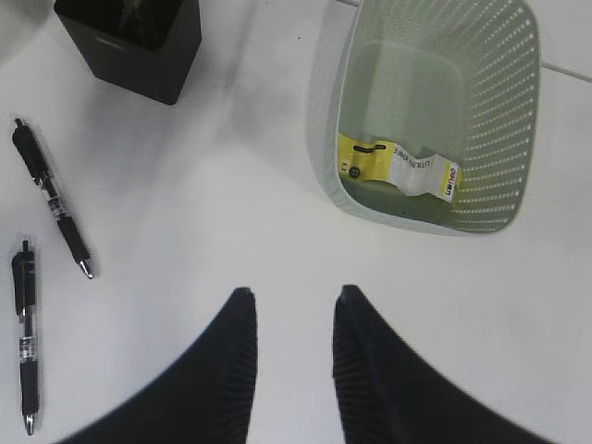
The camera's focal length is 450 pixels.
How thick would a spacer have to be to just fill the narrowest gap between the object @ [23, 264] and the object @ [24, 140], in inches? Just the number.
1

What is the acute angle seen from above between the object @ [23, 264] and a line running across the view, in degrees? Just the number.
82

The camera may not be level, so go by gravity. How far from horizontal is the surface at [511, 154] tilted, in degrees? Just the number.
88

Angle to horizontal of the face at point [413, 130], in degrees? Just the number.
3

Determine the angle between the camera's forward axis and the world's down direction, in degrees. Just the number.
11

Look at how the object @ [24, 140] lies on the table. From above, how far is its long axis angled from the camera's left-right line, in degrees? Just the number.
61

